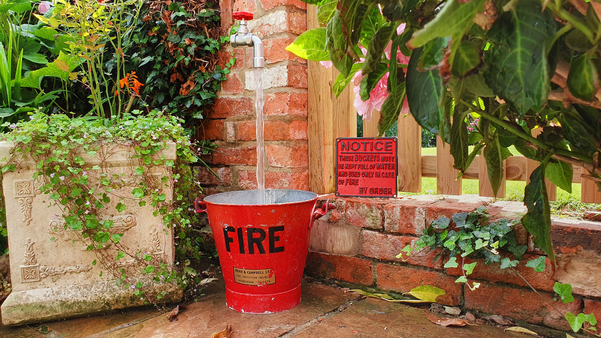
**Question:** Are the camera and the point at (159,66) separated by more than 0.8 m? Write 1 for yes and 0 for no.
**Answer:** 1

**Question:** Along the viewing direction, how far away is the red brick @ (521,305) in m?
**Answer:** 1.08

**Question:** Could you estimate how far the red fire bucket @ (261,245) is from the camera in m?
**Answer:** 1.15

